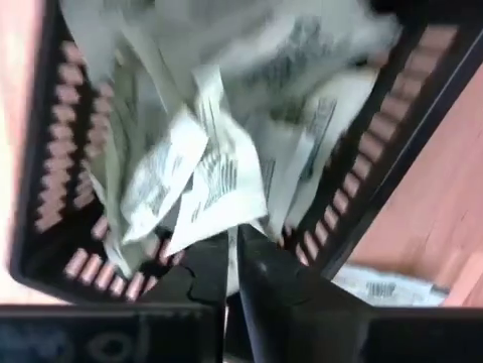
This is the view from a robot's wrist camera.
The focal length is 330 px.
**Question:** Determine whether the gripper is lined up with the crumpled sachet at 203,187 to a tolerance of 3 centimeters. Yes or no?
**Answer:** Yes

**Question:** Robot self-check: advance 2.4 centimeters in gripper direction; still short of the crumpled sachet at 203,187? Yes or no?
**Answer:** No

